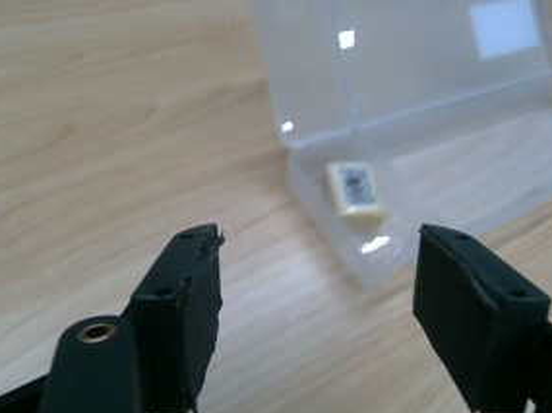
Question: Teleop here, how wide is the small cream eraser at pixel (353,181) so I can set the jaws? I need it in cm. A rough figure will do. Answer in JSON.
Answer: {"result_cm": 2}

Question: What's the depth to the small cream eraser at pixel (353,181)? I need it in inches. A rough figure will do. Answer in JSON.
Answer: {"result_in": 8}

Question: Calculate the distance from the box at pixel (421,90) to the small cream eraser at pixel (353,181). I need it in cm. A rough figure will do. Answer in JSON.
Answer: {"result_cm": 7}

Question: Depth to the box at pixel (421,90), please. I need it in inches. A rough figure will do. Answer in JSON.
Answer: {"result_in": 9}

